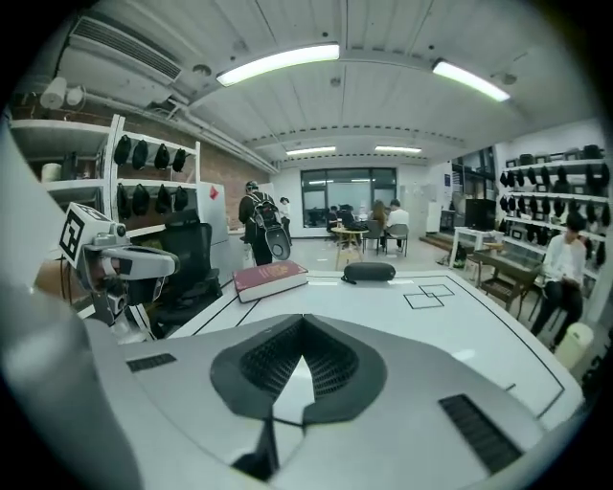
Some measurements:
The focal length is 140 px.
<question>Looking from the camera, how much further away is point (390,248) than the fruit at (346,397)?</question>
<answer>This photo doesn't show any fruit.</answer>
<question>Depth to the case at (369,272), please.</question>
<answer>1.4 ft</answer>
